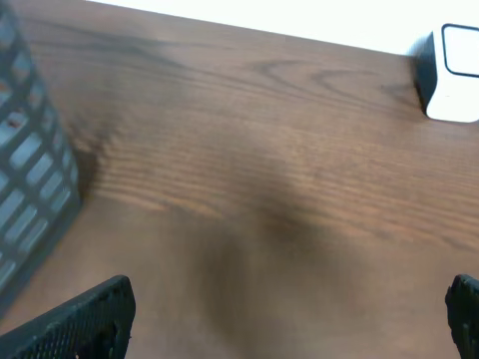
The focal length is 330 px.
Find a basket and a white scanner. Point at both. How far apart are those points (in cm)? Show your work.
Basket: pixel (6, 189), depth: about 20.9 cm
White scanner: pixel (457, 72), depth: about 41.7 cm
Difference in the image plane: about 42.8 cm
Depth difference = 41.7 - 20.9 = 20.8 cm
Distance = sqrt(difference in the image plane^2 + depth difference^2) = sqrt(42.8^2 + 20.8^2) = 47.6 cm
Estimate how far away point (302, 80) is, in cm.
46.9
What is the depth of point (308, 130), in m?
0.418
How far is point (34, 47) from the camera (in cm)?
42.8
